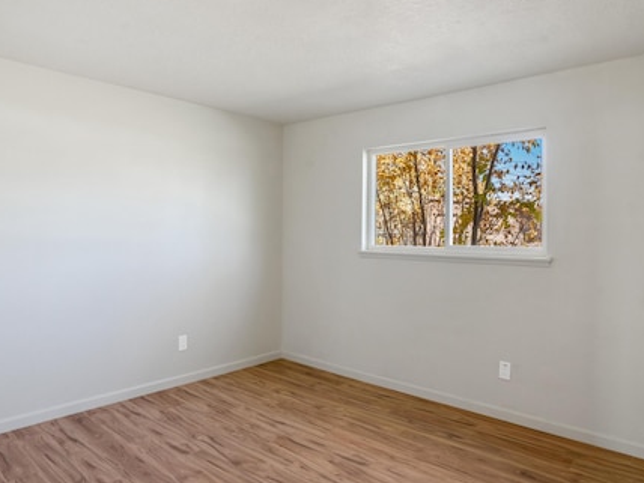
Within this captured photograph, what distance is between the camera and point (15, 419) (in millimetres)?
3027

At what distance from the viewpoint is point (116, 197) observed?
140 inches

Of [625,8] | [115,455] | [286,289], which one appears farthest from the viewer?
[286,289]

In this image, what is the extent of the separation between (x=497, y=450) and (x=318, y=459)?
3.68 feet

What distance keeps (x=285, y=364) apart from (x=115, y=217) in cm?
218

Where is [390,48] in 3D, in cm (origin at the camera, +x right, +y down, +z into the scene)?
(41, -115, 273)

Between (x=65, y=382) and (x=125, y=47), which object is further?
(x=65, y=382)

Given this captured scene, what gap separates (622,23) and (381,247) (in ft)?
7.66

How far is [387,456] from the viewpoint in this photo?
109 inches

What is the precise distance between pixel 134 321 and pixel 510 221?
3.02 m

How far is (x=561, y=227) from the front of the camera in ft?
10.1

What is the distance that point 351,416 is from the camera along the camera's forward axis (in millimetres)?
3371

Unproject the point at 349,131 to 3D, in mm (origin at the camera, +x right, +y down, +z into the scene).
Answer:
(258, -1027, 4252)

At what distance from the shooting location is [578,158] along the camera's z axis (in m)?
3.00

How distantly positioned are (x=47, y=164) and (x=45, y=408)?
1.70 m

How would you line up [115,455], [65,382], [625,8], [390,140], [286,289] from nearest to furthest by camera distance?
[625,8] → [115,455] → [65,382] → [390,140] → [286,289]

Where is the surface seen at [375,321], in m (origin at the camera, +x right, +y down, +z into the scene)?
(0.47, 0.71, 4.07)

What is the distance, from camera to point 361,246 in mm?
4176

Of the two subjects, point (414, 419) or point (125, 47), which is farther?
point (414, 419)

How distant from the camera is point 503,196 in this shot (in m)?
3.43

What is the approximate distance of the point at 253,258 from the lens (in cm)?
459

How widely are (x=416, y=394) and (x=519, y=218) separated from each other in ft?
5.38

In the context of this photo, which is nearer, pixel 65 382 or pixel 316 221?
pixel 65 382
